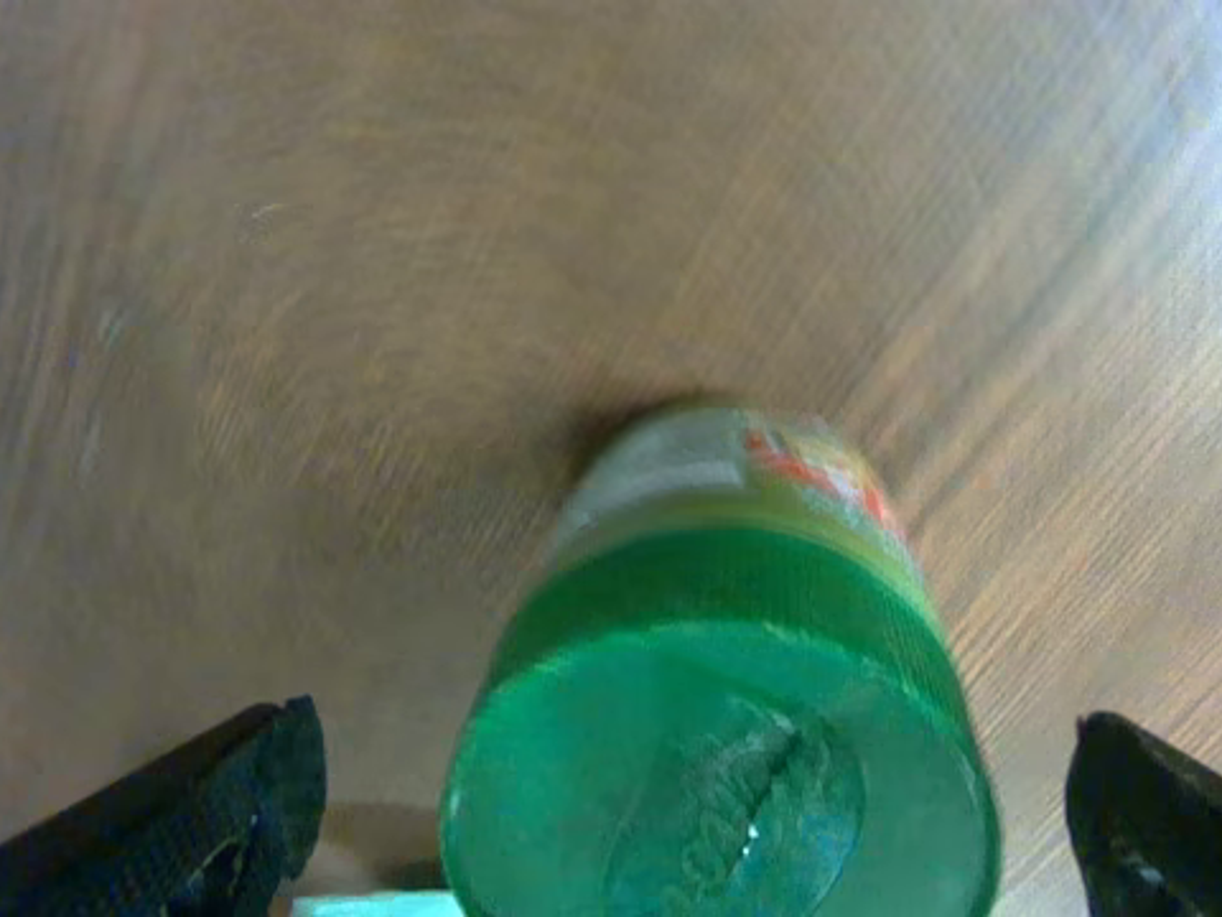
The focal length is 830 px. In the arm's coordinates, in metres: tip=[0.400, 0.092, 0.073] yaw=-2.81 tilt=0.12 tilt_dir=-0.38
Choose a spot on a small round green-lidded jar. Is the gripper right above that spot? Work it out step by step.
Small round green-lidded jar: pixel (716, 762)
Spot straight below the gripper: (670, 758)
Offset right in the picture ≈ 0.006 m
Offset up in the picture ≈ 0.001 m
Picture right, in the arm's axes = (cos(yaw), sin(yaw)) = (cos(-2.81), sin(-2.81)) = (-0.946, -0.326)
Picture up, in the arm's axes = (-sin(yaw), cos(yaw)) = (0.326, -0.946)
Move = offset right × picture right + offset up × picture up = 0.006 × (-0.946, -0.326) + 0.001 × (0.326, -0.946) = (-0.005, -0.003) m
New position = tip + move = (0.400, 0.092) + (-0.005, -0.003) = (0.395, 0.089) m
Distance to move = √((-0.005)² + (-0.003)²) = 0.006 m
Lined up (within 0.02 m)? 0.006 < 0.02, so yes
